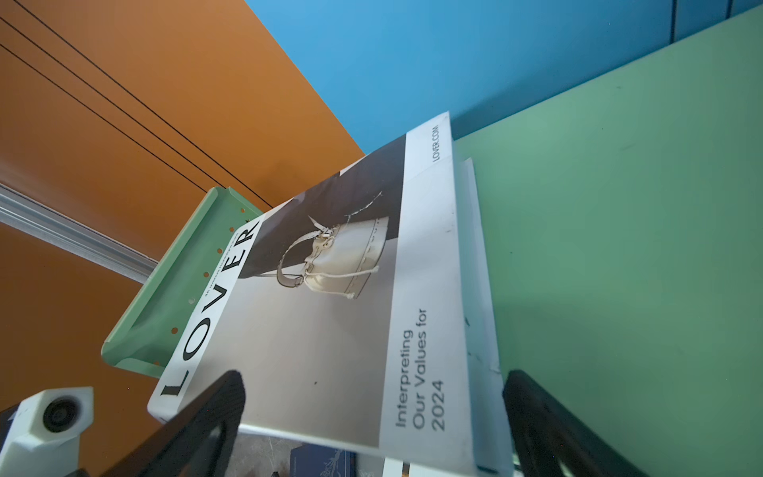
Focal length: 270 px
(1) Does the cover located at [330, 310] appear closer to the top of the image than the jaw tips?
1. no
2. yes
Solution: 2
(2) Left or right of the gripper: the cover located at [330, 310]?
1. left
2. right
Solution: 1
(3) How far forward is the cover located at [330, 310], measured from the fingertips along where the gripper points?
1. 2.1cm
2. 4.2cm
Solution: 2
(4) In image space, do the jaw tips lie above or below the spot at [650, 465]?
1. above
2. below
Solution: 1
